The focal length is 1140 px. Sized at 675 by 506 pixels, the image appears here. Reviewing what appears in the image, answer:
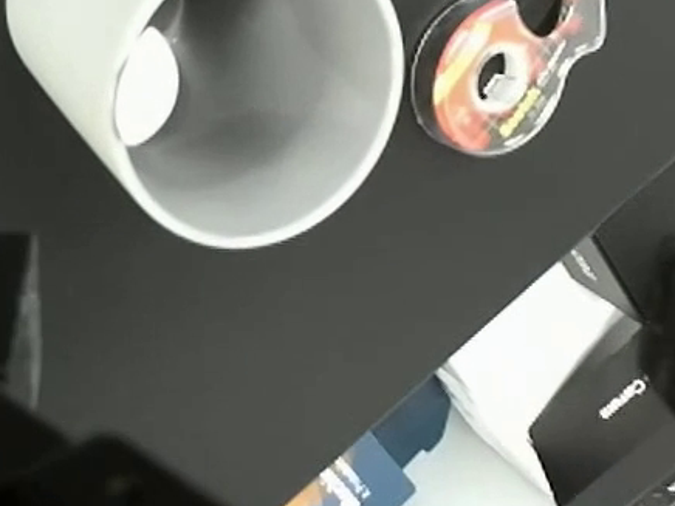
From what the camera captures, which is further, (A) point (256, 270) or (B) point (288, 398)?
(B) point (288, 398)

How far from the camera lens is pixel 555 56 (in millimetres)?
485

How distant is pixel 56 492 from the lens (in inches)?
3.59

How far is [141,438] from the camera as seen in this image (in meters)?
0.476

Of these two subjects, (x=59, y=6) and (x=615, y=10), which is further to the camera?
(x=615, y=10)

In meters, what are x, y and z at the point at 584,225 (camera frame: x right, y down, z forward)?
(0.111, -0.014, 0.554)

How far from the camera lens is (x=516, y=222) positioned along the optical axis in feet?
1.746

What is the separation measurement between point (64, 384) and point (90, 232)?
65mm

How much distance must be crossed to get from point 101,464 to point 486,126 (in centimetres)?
40.2

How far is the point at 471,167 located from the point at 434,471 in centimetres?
56.2

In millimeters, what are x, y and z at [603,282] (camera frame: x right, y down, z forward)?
(174, 18, 815)

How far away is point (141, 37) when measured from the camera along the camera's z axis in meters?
0.287

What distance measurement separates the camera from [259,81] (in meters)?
0.364

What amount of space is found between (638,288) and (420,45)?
388 mm

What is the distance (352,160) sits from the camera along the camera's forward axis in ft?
1.046

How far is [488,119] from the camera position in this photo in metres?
0.482

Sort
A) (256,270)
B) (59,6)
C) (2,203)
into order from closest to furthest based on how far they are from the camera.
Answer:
(59,6) < (2,203) < (256,270)

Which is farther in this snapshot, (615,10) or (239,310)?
(615,10)

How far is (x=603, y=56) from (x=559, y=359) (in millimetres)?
420

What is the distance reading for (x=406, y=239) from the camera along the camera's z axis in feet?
1.657

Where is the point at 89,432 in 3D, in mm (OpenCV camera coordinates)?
(-101, 73, 461)

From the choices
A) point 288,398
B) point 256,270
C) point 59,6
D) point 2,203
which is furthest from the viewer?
point 288,398

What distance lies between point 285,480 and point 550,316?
1.319ft
